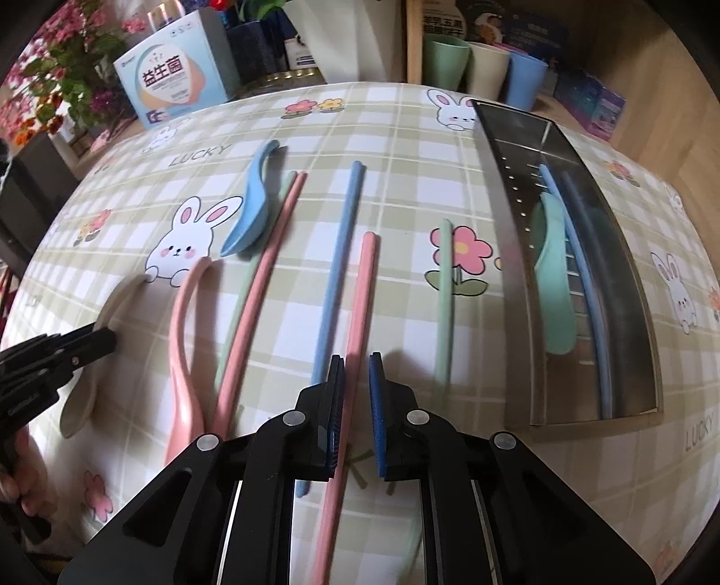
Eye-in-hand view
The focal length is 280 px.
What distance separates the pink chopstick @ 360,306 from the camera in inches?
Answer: 6 inches
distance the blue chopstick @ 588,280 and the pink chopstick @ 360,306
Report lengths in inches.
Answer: 6 inches
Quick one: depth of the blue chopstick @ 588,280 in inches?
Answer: 6 inches
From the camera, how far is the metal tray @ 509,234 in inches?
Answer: 5 inches
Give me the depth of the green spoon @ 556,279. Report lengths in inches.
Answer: 5 inches
